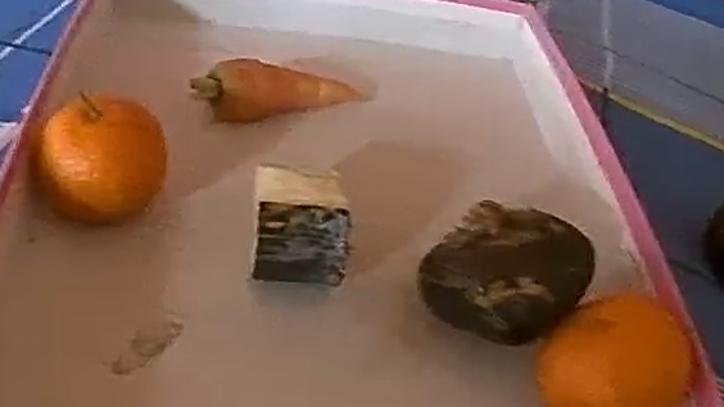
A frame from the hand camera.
Q: I want a half-size crop that includes the part of the shallow pink-rimmed cardboard tray located at (22, 222). Which half do I discard, left or right?
A: right
Q: If you guide a person facing the camera toward the shallow pink-rimmed cardboard tray located at (22, 222) by clock directions, with 12 straight ahead, is it closer to 3 o'clock or 9 o'clock?
A: 3 o'clock
